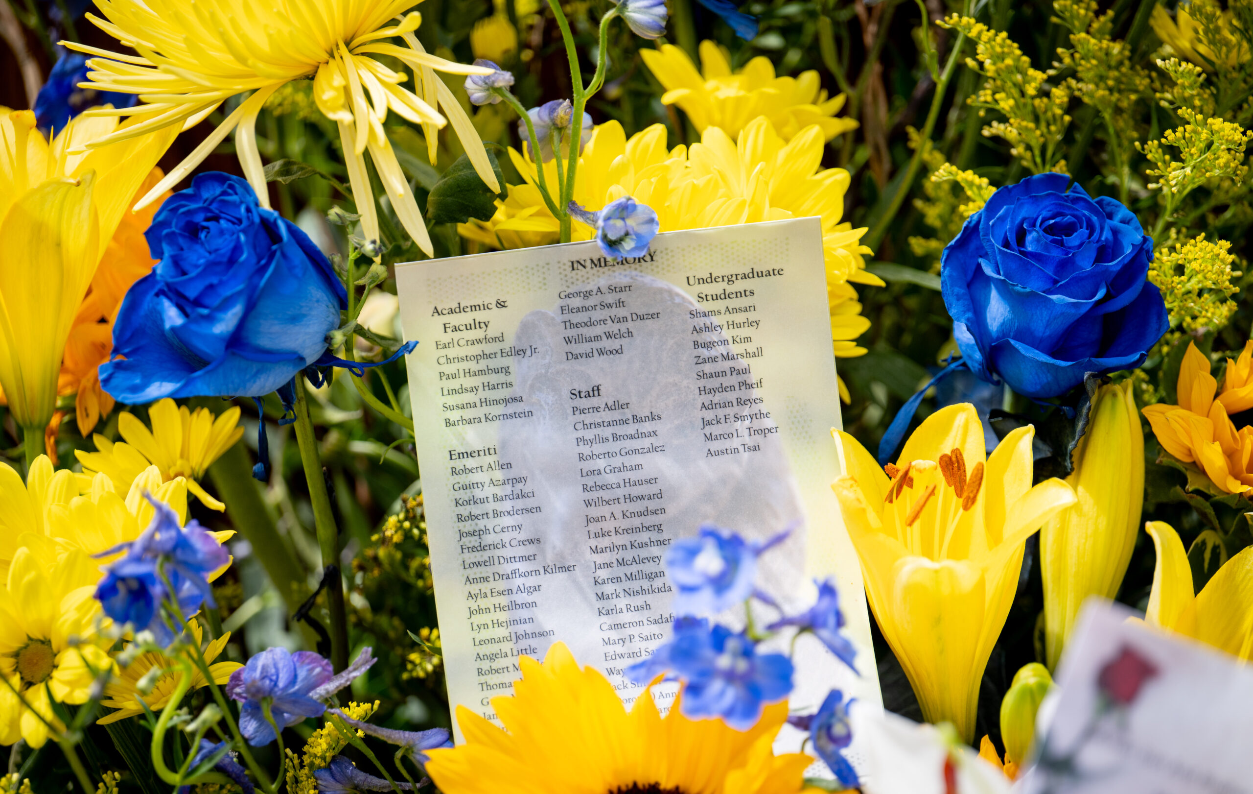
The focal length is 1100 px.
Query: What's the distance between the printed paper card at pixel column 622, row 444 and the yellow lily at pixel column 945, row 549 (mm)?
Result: 102 millimetres
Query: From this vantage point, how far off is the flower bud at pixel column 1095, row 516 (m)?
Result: 0.326 metres
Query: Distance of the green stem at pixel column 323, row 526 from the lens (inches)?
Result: 13.5 inches
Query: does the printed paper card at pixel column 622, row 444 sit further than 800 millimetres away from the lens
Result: no
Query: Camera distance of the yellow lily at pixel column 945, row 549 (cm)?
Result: 32.4 centimetres
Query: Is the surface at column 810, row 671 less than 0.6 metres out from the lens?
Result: yes
